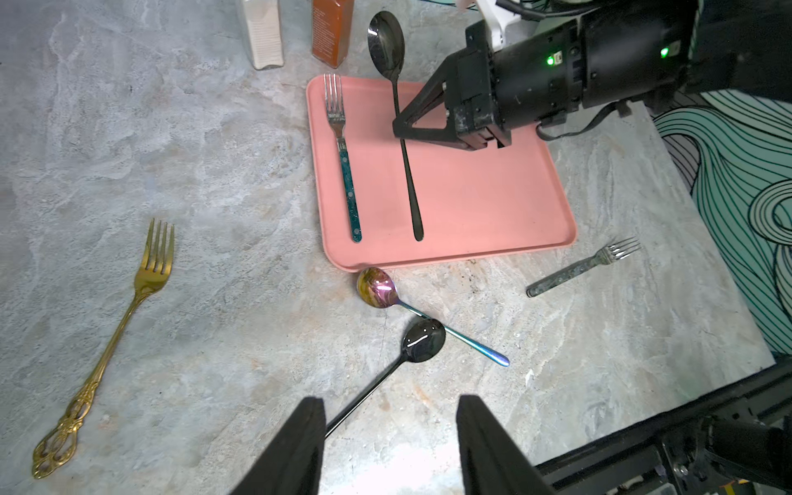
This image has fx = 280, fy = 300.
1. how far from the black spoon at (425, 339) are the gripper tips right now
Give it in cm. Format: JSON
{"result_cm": 21.5}
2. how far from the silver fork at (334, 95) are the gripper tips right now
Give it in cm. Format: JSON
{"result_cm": 39.2}
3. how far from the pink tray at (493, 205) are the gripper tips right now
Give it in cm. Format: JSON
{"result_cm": 36.4}
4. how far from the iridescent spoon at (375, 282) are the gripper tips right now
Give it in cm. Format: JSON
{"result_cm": 20.8}
